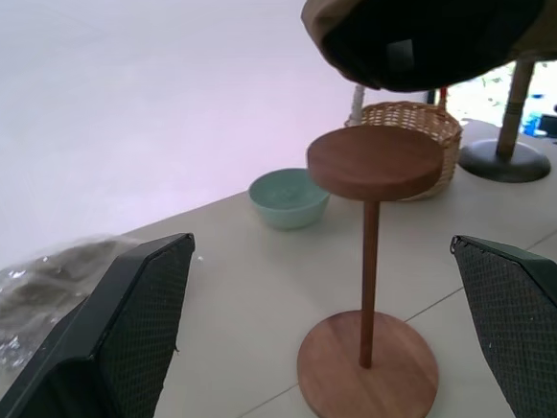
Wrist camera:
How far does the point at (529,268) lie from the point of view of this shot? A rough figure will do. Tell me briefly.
Roughly 0.07 meters.
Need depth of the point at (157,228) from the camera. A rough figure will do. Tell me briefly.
Around 0.63 meters.
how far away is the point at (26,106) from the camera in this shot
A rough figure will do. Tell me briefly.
About 0.53 meters from the camera.
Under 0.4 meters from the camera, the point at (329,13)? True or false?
true
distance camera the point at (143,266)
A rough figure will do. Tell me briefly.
Maybe 0.08 meters.
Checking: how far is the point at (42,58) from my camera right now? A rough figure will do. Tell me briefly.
Maybe 0.51 meters.
